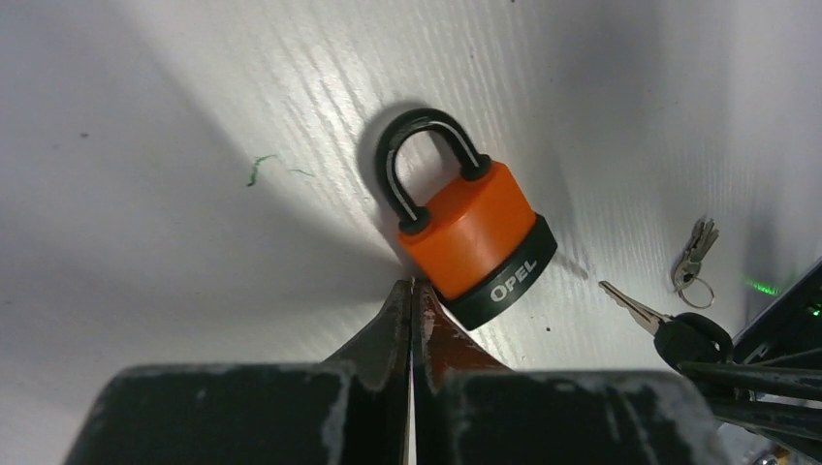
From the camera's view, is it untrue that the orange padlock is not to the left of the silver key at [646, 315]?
Yes.

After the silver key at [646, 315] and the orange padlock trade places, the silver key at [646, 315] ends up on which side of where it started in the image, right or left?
Left.

